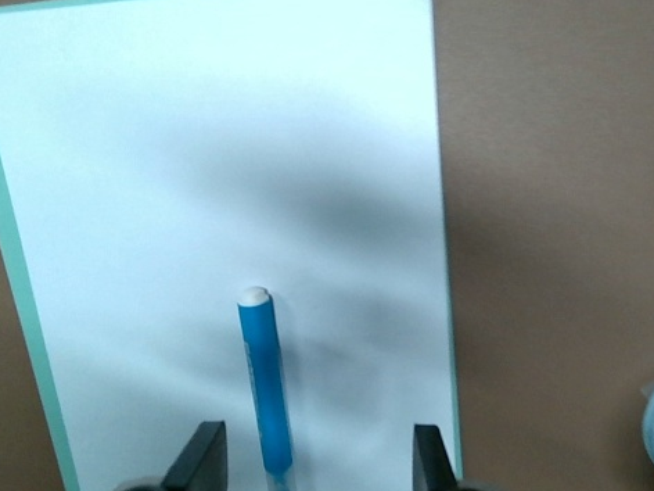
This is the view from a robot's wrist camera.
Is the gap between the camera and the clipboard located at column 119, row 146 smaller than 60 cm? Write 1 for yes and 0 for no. 1
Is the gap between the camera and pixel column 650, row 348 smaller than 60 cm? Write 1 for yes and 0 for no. 1
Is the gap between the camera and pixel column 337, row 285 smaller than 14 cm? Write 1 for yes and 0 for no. 0
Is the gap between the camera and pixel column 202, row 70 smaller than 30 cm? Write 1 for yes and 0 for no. 1
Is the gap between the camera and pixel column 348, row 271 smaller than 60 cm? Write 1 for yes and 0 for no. 1
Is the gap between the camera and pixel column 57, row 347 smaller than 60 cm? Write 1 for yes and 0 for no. 1
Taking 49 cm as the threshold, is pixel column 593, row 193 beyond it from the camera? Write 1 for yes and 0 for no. 0
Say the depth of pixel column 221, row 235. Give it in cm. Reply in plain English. The distance between the lens and pixel column 221, row 235 is 26.7 cm.
